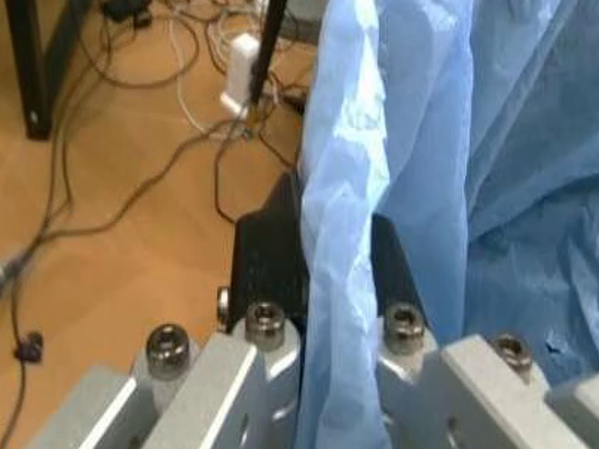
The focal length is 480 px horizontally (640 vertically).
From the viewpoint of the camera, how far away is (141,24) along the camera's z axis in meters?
1.517

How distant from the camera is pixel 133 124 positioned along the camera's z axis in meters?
1.270

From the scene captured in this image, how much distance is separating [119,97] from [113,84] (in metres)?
0.052

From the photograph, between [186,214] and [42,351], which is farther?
[186,214]

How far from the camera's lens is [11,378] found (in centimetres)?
84.9

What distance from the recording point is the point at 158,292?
1012 millimetres

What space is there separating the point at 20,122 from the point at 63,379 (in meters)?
0.591

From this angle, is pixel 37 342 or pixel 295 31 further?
pixel 295 31

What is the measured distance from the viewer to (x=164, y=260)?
3.472 ft

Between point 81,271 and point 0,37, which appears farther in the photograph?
point 0,37

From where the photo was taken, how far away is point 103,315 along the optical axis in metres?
0.953

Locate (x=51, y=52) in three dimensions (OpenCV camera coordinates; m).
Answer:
(-0.670, -0.348, 1.240)

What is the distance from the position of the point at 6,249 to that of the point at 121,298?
0.265 meters

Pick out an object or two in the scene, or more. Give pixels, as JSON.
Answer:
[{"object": "puffy blue bag", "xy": [538, 94]}]

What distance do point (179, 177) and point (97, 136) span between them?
0.238 metres

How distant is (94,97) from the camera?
4.234 feet

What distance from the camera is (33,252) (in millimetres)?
993

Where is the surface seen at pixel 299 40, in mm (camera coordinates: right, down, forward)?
(1, -478, 1652)
